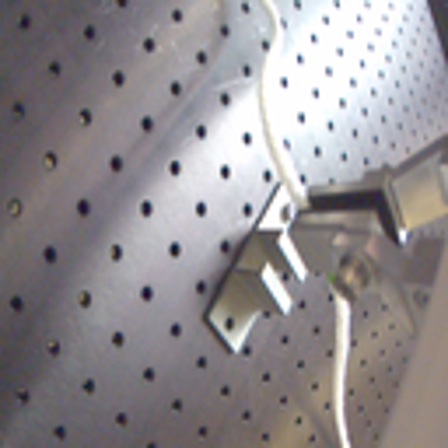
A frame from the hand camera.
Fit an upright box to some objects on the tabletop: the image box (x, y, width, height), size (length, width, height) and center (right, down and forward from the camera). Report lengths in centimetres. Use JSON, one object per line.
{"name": "silver metal bracket", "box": [206, 186, 98, 168], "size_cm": [8.3, 3.1, 2.8], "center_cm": [2.7, 2.1, 22.3]}

